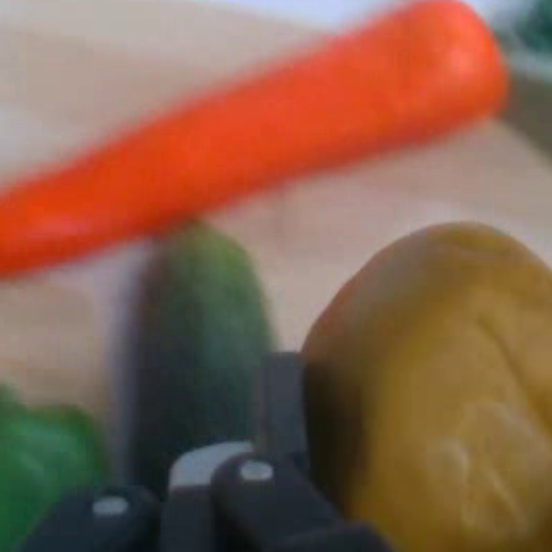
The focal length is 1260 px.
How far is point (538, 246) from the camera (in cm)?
36.9
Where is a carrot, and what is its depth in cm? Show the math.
Pixel: (419, 71)
Edges: (180, 106), (220, 204)
Size in the image = sqrt((220 - 180)**2 + (204 - 106)**2) = 106 px
True size ~ 2.9 cm
Distance = focal length * true size / size in the image = 1260 * 2.9 / 106 = 34.5 cm
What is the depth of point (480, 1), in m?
0.398
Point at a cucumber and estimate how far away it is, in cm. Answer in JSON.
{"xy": [201, 342], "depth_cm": 31.5}
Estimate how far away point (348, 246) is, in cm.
36.2
